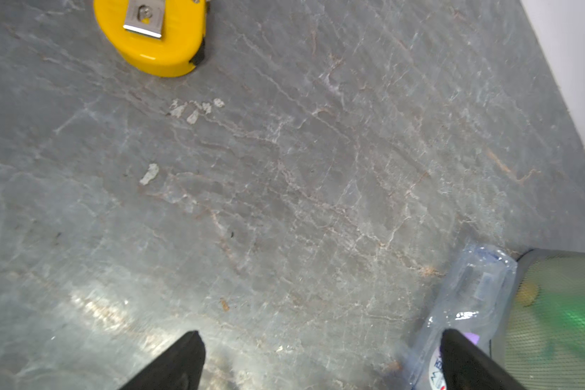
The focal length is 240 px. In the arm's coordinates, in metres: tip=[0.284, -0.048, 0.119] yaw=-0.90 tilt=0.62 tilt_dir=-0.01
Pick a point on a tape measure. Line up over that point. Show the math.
Tape measure: at (151, 36)
Spot straight below the gripper: (257, 277)
Gap right in the picture ≈ -0.068 m
Gap up in the picture ≈ 0.149 m
Picture right, in the arm's axes = (cos(yaw), sin(yaw)) = (cos(-0.90), sin(-0.90)) = (0.622, -0.783)
Picture up, in the arm's axes = (-sin(yaw), cos(yaw)) = (0.783, 0.622)
Move = gap right * picture right + gap up * picture up = -0.068 * (0.622, -0.783) + 0.149 * (0.783, 0.622) = (0.074, 0.146) m
Goal = tip + move = (0.284, -0.048) + (0.074, 0.146) = (0.358, 0.098) m
Length of the move = sqrt(0.074^2 + 0.146^2) = 0.164 m
Lined up before the move (within 0.02 m)? 0.164 >= 0.02, so no
